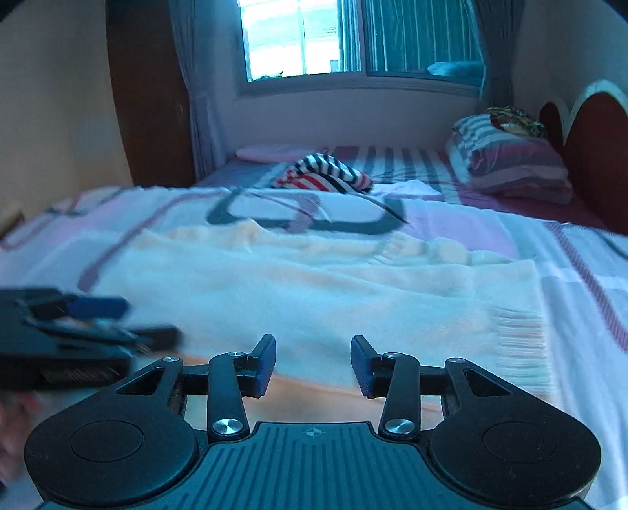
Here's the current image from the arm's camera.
### Of the point at x=383, y=125 and the point at x=109, y=135, which is a longer way from the camera?
point at x=109, y=135

### Along the viewing direction, how far away is the point at x=338, y=145 in meters?
1.7

### Which one is less deep in the scene, the point at x=111, y=150 or the point at x=295, y=365?
point at x=295, y=365

### Measure the straight-line distance from the point at x=338, y=145 to the point at x=111, y=150. [meters]
2.0

### Camera distance of the point at x=219, y=160 in meters?
1.8

### Along the viewing direction, how far away is the point at x=148, y=47 in meters?
1.5

